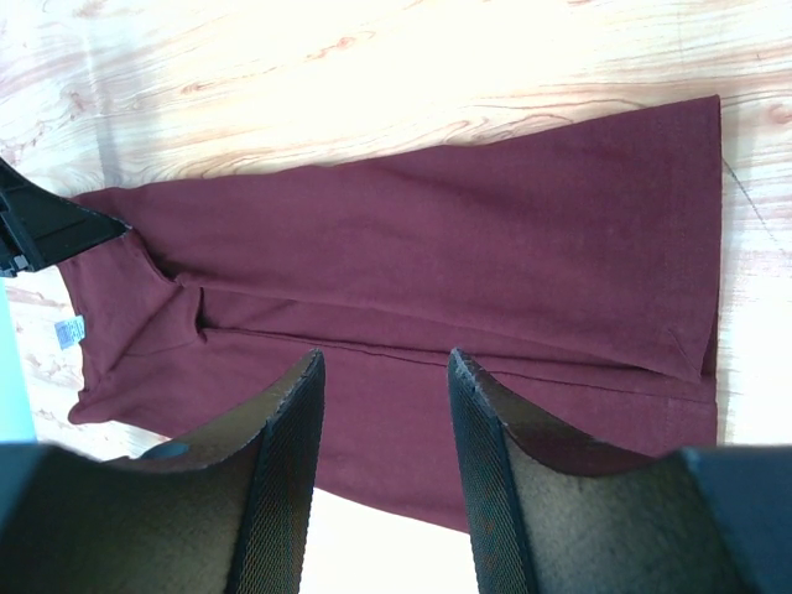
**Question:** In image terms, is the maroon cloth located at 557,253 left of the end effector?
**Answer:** No.

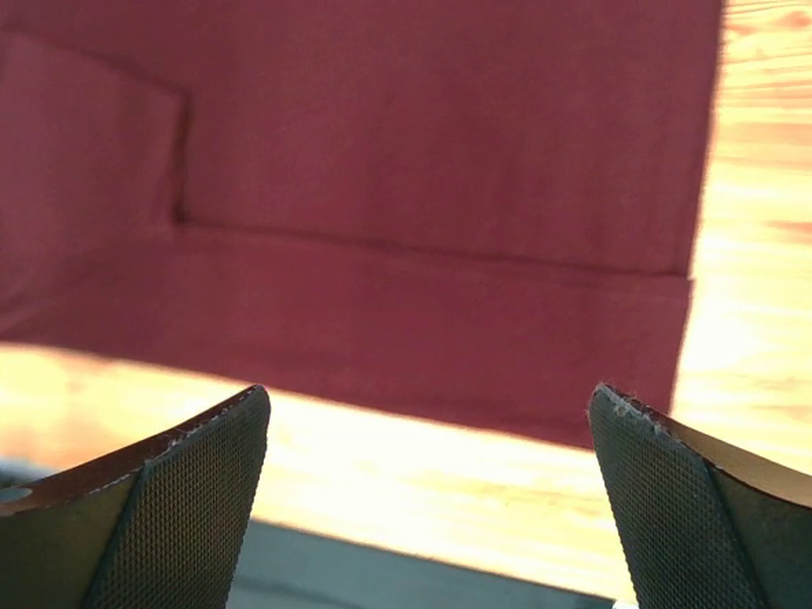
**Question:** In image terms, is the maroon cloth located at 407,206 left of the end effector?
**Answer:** Yes.

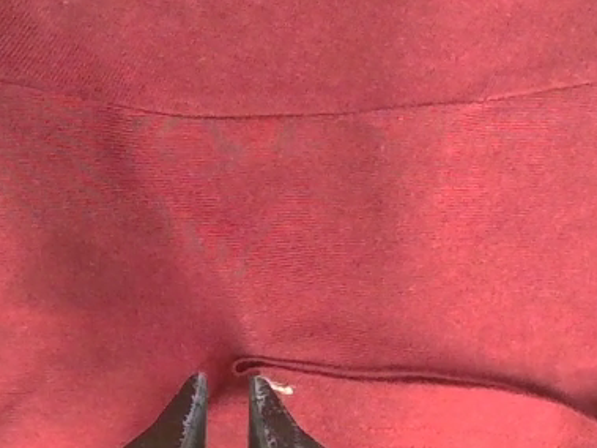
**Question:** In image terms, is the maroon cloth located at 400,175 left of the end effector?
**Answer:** No.

